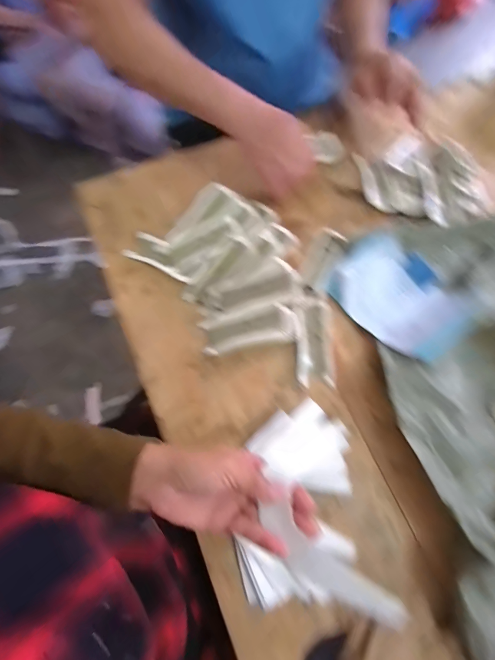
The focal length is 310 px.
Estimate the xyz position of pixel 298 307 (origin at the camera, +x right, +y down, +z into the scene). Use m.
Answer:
(0.070, -0.031, 0.426)

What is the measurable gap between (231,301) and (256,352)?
79 millimetres

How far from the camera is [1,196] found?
133.4 centimetres

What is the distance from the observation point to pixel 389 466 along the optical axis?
0.390 meters

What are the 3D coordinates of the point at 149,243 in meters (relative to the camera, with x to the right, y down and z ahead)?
(-0.149, -0.132, 0.471)

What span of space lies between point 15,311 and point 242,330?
1.182 meters

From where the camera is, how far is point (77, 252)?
48.80 inches

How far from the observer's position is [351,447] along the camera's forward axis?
0.397m

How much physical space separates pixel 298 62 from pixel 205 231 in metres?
0.459

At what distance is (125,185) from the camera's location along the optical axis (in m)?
0.506

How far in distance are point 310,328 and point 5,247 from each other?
53.65 inches

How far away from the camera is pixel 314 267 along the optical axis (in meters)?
0.461

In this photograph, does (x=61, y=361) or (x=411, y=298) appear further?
(x=61, y=361)

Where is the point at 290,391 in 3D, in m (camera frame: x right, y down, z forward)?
(0.057, 0.083, 0.414)

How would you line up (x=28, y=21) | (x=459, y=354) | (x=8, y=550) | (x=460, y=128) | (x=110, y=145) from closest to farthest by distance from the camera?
1. (x=8, y=550)
2. (x=459, y=354)
3. (x=460, y=128)
4. (x=110, y=145)
5. (x=28, y=21)

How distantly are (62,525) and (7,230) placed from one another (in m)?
1.456

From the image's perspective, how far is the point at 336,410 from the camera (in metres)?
0.404

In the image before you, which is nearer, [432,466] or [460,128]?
[432,466]

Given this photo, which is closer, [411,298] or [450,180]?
[411,298]

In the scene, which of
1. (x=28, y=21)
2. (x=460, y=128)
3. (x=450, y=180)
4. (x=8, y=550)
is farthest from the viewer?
(x=28, y=21)

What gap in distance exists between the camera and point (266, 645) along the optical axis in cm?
33.7

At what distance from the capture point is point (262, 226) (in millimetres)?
470

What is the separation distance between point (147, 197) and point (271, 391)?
37.3 centimetres
